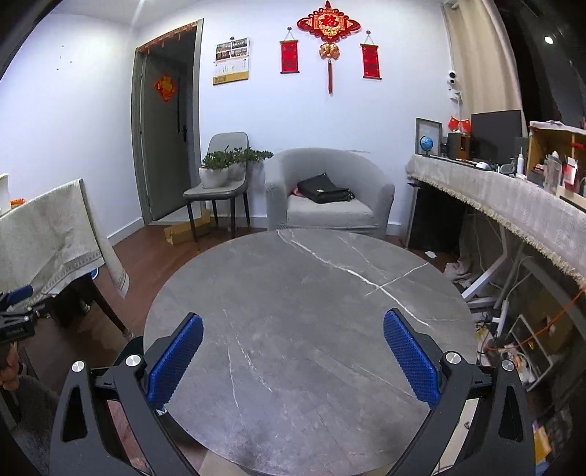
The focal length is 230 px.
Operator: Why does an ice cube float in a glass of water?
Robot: Ice is less dense than liquid water.
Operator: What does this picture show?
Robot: A robot gripper with blue pads is held over an empty round gray table in a room with a gray armchair, a cloth-covered desk and red decorations on the wall.
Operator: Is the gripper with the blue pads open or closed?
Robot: Open
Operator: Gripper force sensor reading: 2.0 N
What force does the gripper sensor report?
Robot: 2.0 N
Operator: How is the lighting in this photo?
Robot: Bright and clear
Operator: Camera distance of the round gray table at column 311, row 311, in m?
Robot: Approximately 0.28 m
